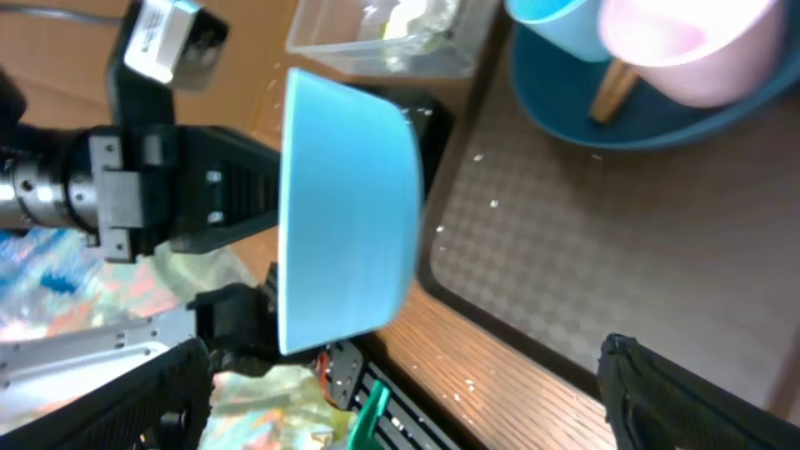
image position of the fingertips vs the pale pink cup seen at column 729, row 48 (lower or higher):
lower
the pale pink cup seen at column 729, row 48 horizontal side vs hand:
right
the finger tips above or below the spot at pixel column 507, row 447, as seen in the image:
above
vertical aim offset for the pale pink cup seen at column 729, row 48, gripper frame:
7 centimetres up
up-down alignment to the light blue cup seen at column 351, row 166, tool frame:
3 centimetres up
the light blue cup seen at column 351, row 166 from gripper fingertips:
7 centimetres
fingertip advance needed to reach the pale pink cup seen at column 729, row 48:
14 centimetres
